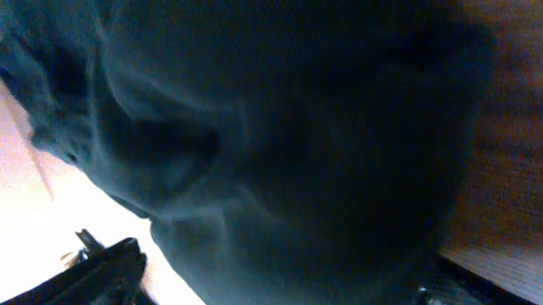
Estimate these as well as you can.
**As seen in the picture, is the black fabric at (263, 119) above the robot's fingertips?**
yes

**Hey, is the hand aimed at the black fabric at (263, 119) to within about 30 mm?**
no

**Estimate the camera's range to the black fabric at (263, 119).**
79 mm

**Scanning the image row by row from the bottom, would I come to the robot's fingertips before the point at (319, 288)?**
no

